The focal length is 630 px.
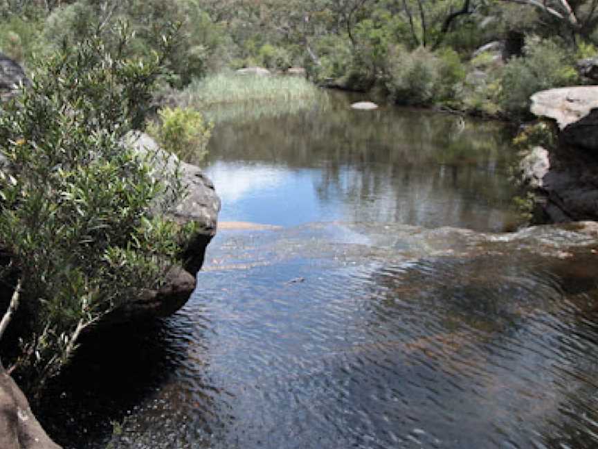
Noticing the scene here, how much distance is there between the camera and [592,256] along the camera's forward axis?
11797 mm

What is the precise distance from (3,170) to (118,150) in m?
1.04

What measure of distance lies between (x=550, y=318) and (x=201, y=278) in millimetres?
5504

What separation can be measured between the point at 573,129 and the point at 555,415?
355 inches

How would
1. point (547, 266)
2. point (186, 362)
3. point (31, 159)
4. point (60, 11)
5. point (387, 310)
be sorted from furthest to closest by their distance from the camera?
point (60, 11), point (547, 266), point (387, 310), point (186, 362), point (31, 159)

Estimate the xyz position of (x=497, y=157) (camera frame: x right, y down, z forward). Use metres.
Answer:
(7.80, -2.62, 24.56)

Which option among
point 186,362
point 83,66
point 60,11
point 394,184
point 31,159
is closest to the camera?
point 31,159

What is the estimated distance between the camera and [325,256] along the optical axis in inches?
472

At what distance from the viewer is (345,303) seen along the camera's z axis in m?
9.59

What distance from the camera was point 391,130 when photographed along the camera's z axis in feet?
104

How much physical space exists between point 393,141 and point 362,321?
20.3 m

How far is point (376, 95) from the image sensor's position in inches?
1930

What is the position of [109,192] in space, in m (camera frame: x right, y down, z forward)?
(-1.47, -0.25, 4.88)

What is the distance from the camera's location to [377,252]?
1225 centimetres

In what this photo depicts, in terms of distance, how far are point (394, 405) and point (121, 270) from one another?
132 inches

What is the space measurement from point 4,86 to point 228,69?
37.1m

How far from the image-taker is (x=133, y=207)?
519 centimetres

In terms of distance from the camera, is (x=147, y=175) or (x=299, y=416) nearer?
(x=147, y=175)

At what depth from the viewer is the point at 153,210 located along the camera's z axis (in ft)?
21.2

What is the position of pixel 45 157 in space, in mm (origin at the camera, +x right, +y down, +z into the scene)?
(-2146, -565, 5301)

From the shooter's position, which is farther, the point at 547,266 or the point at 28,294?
the point at 547,266

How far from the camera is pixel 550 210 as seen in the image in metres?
15.0
